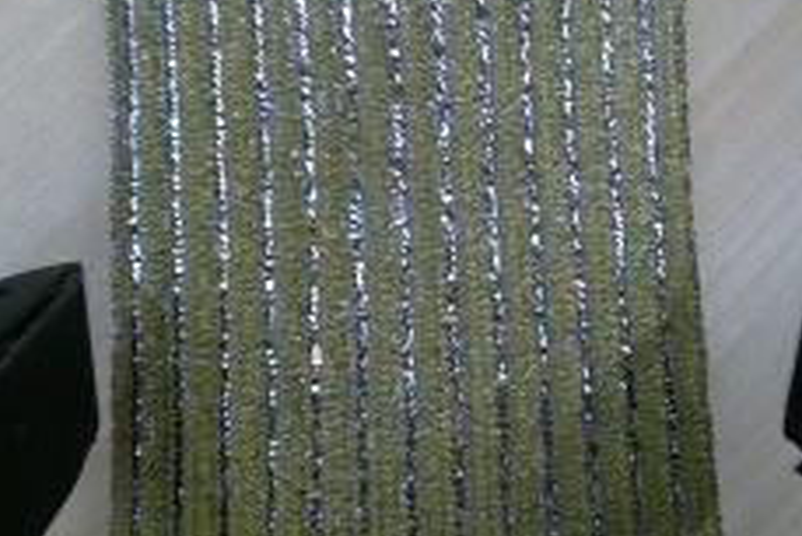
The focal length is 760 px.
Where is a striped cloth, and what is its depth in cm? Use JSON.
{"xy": [415, 485], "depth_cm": 9.8}
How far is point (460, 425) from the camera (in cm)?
9.9
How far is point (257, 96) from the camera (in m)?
0.101
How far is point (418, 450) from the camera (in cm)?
9.9
